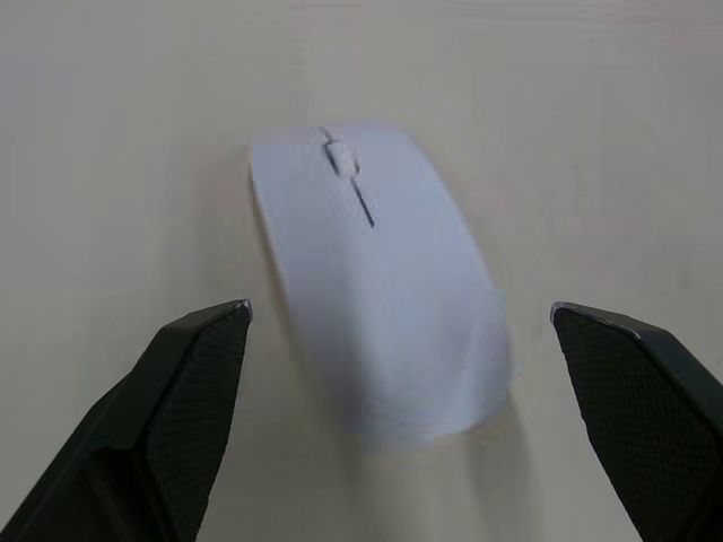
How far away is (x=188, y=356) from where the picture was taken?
6.8 centimetres

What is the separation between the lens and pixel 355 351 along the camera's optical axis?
10.7cm

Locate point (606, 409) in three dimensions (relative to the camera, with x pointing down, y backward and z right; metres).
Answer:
(0.025, -0.079, 0.043)

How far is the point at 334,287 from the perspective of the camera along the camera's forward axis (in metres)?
0.113

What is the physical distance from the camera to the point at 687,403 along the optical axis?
6.0 centimetres

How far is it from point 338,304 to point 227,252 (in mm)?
43

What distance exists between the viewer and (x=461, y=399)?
11.0 centimetres

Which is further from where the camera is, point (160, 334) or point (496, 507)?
point (496, 507)

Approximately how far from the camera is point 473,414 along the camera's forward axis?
0.111m

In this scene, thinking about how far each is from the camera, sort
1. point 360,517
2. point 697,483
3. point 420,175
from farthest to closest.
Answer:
point 420,175 > point 360,517 > point 697,483

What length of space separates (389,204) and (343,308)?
0.034 m

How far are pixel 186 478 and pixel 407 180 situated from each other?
3.82 inches

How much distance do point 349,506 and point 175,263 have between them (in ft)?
0.266

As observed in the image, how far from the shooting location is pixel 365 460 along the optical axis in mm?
106

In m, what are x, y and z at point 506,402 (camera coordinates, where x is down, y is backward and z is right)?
(0.034, -0.115, 0.037)

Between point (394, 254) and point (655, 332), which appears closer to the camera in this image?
point (655, 332)

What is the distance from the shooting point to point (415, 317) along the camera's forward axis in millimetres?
109

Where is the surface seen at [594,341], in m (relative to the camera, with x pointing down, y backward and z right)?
(0.013, -0.083, 0.043)

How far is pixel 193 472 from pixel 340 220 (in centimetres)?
7.2

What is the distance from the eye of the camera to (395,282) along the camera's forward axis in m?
0.112

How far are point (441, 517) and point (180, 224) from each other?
10.9cm

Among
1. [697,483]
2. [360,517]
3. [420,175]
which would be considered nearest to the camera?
[697,483]

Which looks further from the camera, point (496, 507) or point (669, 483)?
point (496, 507)
